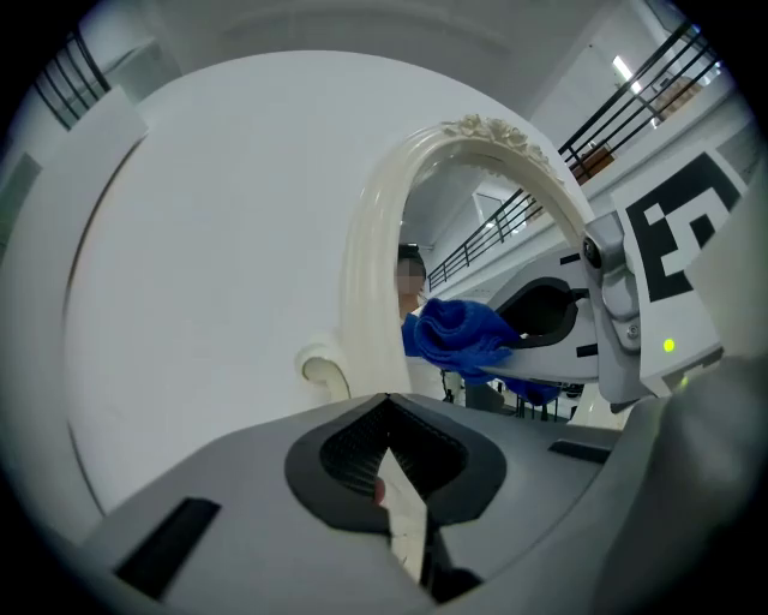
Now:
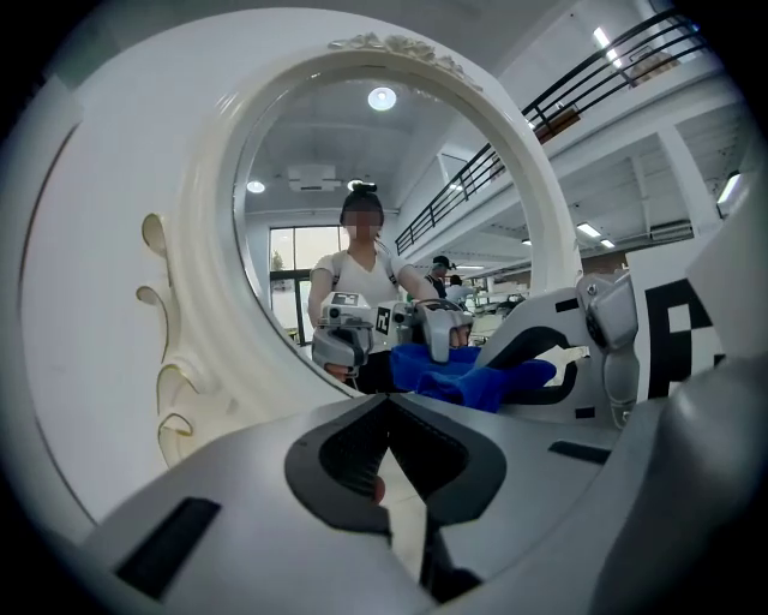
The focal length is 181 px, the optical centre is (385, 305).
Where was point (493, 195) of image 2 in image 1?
[529, 238]
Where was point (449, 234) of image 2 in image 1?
[484, 274]
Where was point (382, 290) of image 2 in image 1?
hidden
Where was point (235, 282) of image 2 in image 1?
hidden
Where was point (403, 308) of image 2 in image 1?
hidden
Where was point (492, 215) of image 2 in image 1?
[528, 258]
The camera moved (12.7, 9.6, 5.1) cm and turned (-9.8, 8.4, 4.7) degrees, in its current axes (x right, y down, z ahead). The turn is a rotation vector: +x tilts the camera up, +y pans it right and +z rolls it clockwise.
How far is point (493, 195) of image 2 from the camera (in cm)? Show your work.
In image 1: (529, 238)
Lens distortion: too large to triangulate
Depth by eye: about 239.5 cm
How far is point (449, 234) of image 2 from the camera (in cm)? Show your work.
In image 1: (484, 274)
Lens distortion: too large to triangulate
Depth by eye: about 379.0 cm
